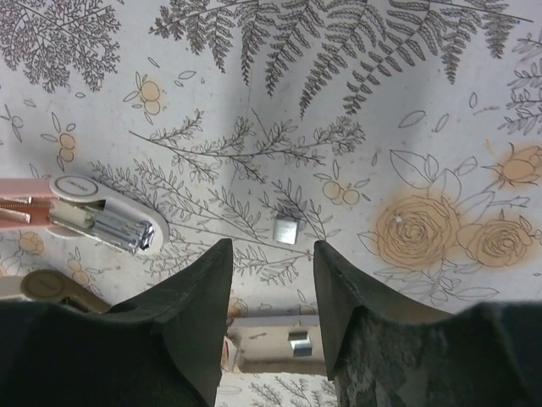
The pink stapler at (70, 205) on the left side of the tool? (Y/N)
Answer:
Y
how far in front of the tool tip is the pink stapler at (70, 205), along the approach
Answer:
roughly 31 mm
